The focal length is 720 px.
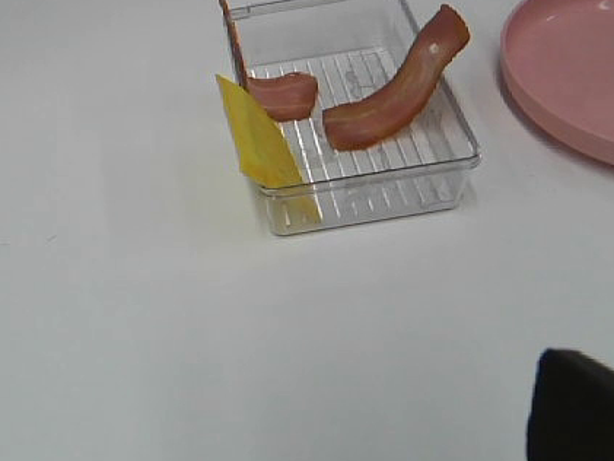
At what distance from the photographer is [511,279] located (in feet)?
1.43

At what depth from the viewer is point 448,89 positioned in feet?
1.55

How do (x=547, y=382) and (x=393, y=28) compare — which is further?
(x=393, y=28)

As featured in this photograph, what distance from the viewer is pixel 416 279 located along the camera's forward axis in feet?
1.43

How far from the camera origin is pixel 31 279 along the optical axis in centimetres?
43.8

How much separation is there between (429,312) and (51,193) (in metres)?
0.26

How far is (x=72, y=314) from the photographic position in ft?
1.38

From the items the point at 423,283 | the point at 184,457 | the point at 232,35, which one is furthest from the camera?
the point at 232,35

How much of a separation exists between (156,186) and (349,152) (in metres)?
0.14

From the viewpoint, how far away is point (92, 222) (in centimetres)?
46.7

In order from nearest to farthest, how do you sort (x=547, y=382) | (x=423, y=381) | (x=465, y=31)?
(x=547, y=382) → (x=423, y=381) → (x=465, y=31)

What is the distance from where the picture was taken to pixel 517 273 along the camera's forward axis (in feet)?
1.44

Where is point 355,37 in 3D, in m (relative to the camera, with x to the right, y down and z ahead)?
(0.037, -0.152, 0.568)

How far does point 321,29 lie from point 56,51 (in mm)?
221

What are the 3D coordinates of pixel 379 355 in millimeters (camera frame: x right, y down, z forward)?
(40, 69, 404)

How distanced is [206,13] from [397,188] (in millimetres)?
268

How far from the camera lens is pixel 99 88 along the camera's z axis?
0.55 metres

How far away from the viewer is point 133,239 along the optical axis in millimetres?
457

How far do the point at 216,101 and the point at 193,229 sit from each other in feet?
0.41

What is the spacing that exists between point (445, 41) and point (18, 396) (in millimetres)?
343

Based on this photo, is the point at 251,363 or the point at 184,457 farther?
the point at 251,363

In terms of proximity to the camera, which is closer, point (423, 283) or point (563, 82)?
point (423, 283)

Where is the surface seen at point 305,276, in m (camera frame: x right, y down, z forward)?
(-0.001, 0.028, 0.438)
